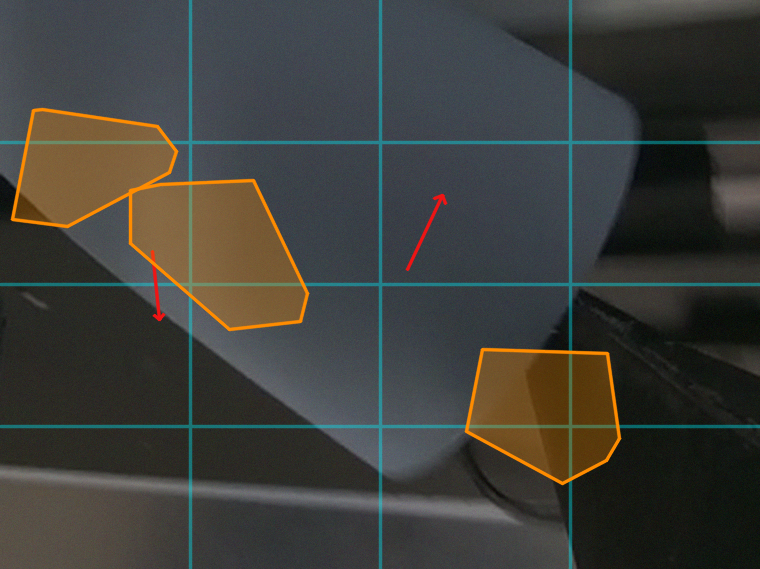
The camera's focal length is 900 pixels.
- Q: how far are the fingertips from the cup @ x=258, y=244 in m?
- 0.022 m
